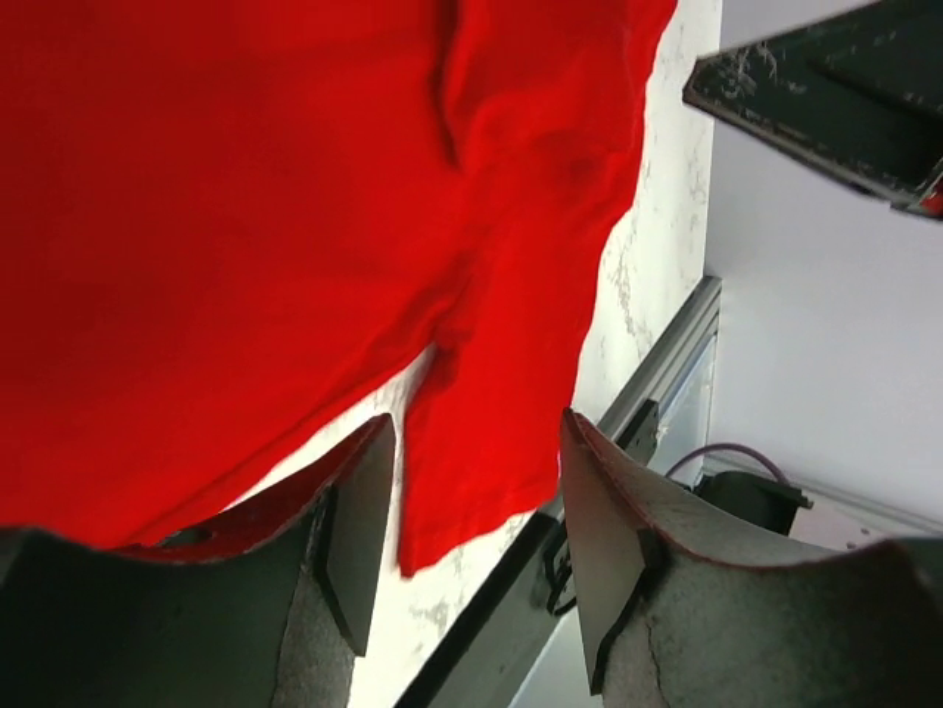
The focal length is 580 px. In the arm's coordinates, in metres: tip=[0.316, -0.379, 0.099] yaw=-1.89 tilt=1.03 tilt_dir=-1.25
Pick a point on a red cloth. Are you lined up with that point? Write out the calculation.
Red cloth: at (263, 199)
Where the gripper would land if lowered straight down: (278, 363)
Gap right in the image ≈ 0.001 m
Gap up in the image ≈ 0.054 m
Image right, in the arm's axes = (cos(yaw), sin(yaw)) = (cos(-1.89), sin(-1.89)) = (-0.314, -0.949)
Image up, in the arm's axes = (-sin(yaw), cos(yaw)) = (0.949, -0.314)
Move = gap right × image right + gap up × image up = 0.001 × (-0.314, -0.949) + 0.054 × (0.949, -0.314) = (0.051, -0.018) m
New position = tip + move = (0.316, -0.379) + (0.051, -0.018) = (0.367, -0.397) m
Distance to move = √(0.051² + (-0.018)²) = 0.054 m
Lined up (within 0.02 m)? 0.054 ≥ 0.02, so no
